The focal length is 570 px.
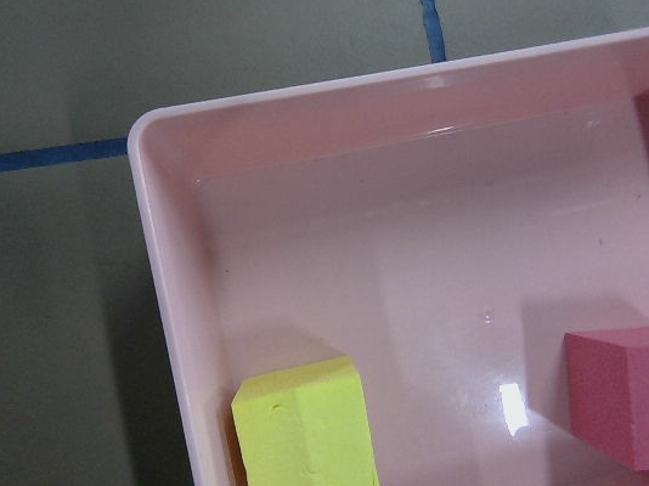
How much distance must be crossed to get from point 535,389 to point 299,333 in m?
0.145

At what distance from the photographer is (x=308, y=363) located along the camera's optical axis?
324 mm

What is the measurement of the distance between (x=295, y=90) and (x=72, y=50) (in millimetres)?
169

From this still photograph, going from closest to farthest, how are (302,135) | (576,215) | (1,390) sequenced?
(302,135) < (1,390) < (576,215)

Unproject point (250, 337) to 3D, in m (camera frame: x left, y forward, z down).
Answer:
(0.041, 0.322, 0.053)

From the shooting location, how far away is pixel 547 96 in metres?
0.309

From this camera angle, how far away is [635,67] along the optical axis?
0.290m

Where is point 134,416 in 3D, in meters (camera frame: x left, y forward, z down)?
(0.104, 0.315, 0.095)

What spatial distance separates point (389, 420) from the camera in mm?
327

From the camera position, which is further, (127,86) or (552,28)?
(552,28)

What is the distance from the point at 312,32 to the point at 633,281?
0.250 metres

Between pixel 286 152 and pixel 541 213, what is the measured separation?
0.161m

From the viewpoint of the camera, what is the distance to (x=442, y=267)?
0.336m

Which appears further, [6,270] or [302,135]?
[6,270]

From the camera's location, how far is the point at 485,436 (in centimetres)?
33.1

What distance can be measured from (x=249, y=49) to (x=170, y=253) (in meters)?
0.158

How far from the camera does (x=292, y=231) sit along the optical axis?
32.8cm

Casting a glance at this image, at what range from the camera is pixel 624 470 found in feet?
1.110

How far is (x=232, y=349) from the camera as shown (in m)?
0.320

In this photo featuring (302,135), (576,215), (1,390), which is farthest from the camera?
(576,215)

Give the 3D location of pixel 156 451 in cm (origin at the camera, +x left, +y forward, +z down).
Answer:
(9.2, 31.5, 11.4)

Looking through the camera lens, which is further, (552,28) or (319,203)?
(552,28)

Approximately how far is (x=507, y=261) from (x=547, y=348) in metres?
0.057
